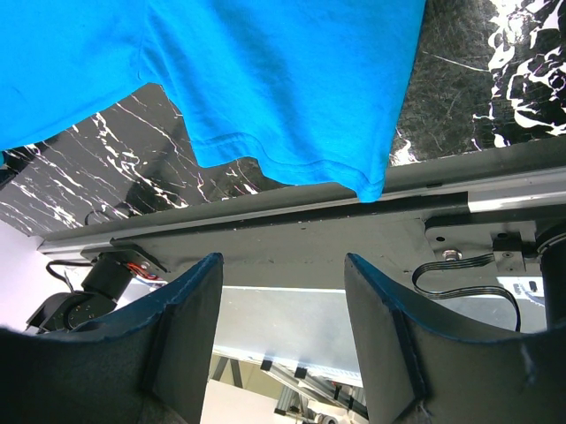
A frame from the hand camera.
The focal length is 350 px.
- How far in front of the end effector tip, along its axis, is the blue cloth seen at <292, 84>? I need it in centimetres. No need to be exact.
- approx. 10 cm
